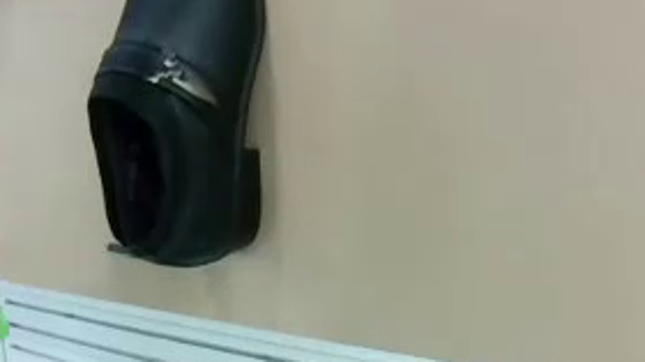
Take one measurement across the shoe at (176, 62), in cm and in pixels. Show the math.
Physical size ≈ 9.9 cm
Edge pixels: (103, 61), (257, 65)
Size in the image = sqrt((257 - 103)^2 + (65 - 61)^2) = 154 px
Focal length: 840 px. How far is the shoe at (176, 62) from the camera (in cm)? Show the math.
Depth = focal length * physical size / size in the image = 840 * 9.9 / 154 = 54.0 cm
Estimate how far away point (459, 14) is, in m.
0.456
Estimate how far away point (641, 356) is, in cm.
43.0
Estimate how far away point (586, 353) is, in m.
0.450
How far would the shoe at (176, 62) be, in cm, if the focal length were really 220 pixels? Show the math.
Depth = focal length * physical size / size in the image = 220 * 9.9 / 154 = 14.1 cm
